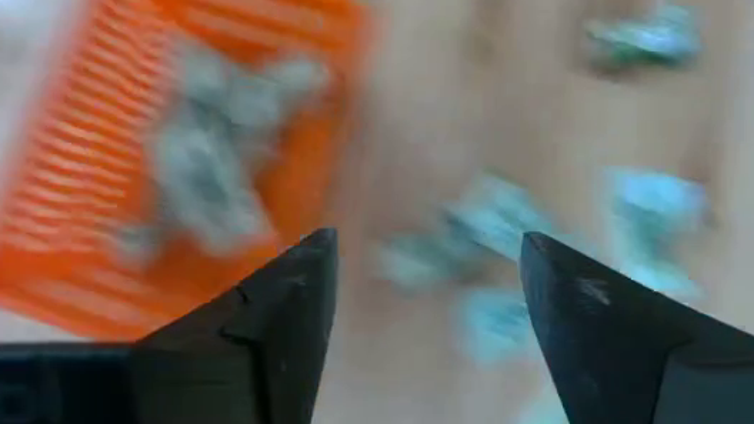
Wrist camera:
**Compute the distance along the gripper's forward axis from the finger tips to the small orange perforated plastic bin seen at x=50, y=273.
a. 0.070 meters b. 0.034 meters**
a. 0.070 meters

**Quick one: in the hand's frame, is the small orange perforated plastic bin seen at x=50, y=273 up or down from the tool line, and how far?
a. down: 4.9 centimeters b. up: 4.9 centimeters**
a. down: 4.9 centimeters

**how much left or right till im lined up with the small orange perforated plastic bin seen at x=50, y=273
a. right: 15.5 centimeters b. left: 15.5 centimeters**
b. left: 15.5 centimeters

